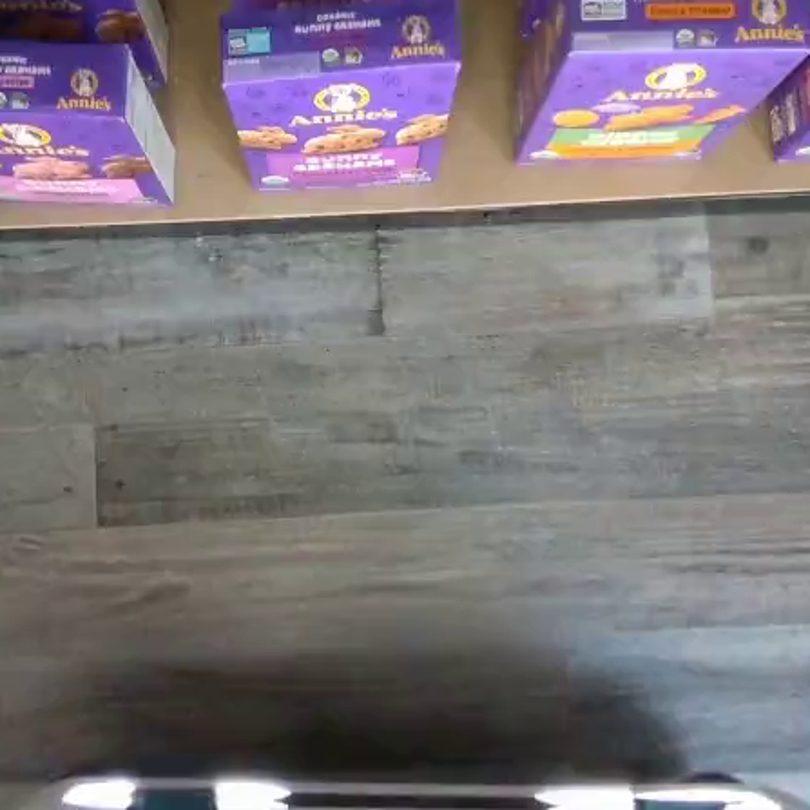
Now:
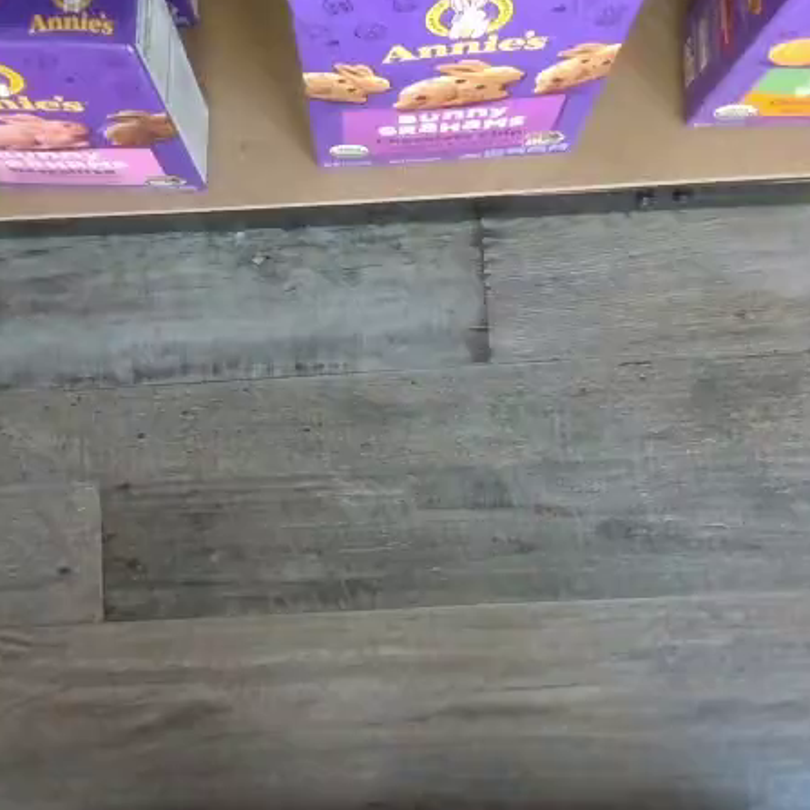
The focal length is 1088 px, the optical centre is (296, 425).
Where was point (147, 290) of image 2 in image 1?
[130, 281]
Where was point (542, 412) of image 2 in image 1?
[421, 372]
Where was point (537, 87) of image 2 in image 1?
[398, 141]
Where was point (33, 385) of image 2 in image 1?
[43, 351]
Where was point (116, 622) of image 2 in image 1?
[107, 527]
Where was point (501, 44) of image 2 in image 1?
[366, 115]
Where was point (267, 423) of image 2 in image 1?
[219, 380]
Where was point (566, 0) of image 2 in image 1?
[403, 90]
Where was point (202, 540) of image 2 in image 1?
[170, 467]
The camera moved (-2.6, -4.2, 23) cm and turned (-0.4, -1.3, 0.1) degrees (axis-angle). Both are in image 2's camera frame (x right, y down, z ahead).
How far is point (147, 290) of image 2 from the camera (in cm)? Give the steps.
Same point in image 1: (130, 281)
Lens distortion: small
With the camera's turn undone = (130, 281) rotated by (0.4, 1.3, -0.1) degrees = (155, 274)
Disparity in y = 274 - 290 = -16 px
Pixels from centre = 274 - 425 = -151 px
Depth = (focal length * move down - pixels from centre * move ahead) / disparity = (1088 * (-4.2) - (-151) * 23) / (-16) = (-4569.6 - (-3473)) / (-16) = -1096.6 / (-16) = 68.5 cm
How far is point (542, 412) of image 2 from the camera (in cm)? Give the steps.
Same point in image 1: (421, 372)
Lens distortion: small
With the camera's turn undone = (421, 372) rotated by (0.4, 1.3, -0.1) degrees = (446, 364)
Disparity in x = 446 - 542 = -96 px
Pixels from centre = 446 - 296 = 150 px
Depth = (focal length * move right - pixels from centre * move ahead) / disparity = (1088 * (-2.6) - 150 * 23) / (-96) = (-2828.8 - 3450) / (-96) = -6278.8 / (-96) = 65.4 cm
